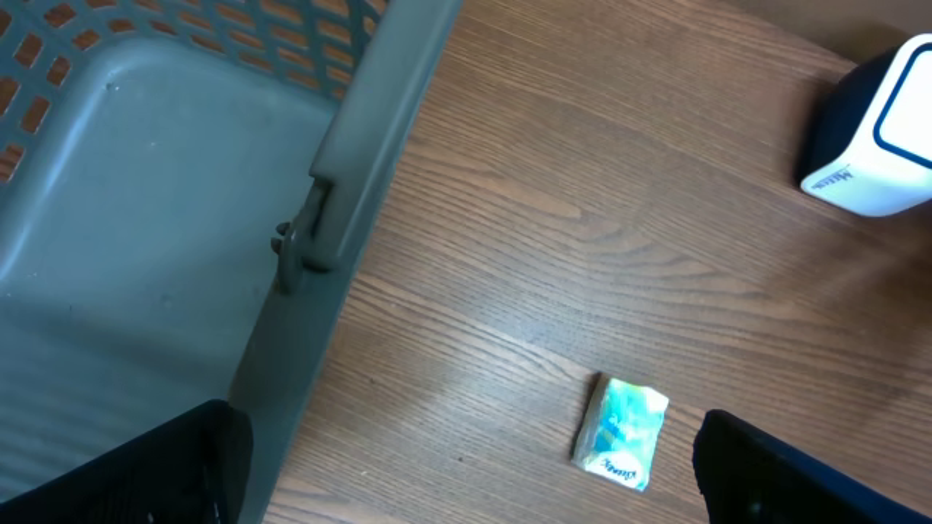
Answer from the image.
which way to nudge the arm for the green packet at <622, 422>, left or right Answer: right
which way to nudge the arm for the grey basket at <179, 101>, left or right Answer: left
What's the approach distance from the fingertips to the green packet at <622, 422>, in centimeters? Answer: about 19.3 centimeters
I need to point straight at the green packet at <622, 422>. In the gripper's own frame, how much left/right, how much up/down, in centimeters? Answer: right: 11.6 centimeters; down: 18.9 centimeters
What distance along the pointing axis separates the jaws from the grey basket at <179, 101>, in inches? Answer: about 12.8 inches
